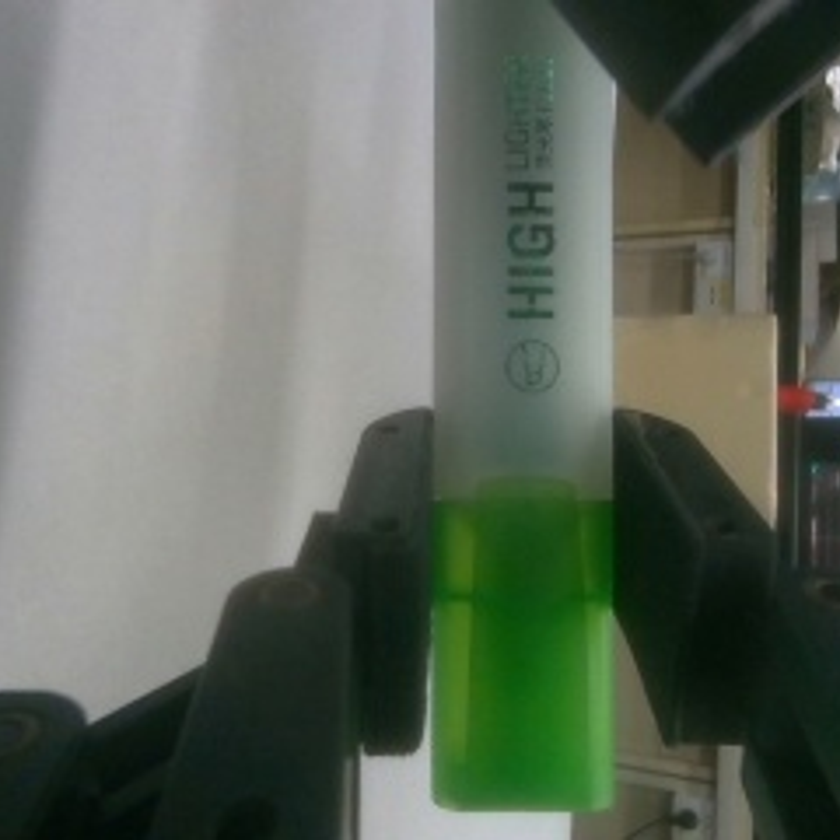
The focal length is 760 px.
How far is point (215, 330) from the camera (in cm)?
16.6
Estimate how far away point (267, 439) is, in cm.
18.4
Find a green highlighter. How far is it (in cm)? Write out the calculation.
Location: (523, 92)
Edge pixels: (435, 406), (610, 406)
Size in pixels = 610 - 435 = 175 px
True size ~ 1.9 cm
Depth = focal length * true size / size in pixels = 760 * 1.9 / 175 = 8.3 cm
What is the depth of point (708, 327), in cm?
28.3
